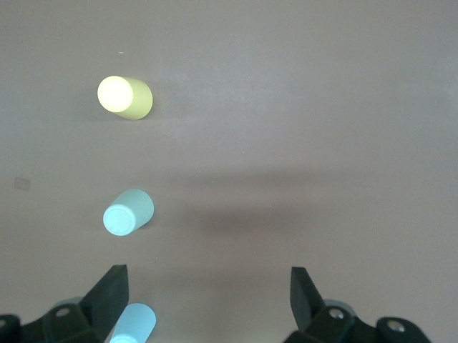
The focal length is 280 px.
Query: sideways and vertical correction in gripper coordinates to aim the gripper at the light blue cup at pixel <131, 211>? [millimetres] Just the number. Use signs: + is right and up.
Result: [-154, -40]
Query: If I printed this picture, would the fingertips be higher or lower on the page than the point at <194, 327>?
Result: higher
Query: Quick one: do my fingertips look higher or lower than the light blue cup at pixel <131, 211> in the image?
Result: lower
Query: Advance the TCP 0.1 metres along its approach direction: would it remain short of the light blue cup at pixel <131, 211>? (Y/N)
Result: Y
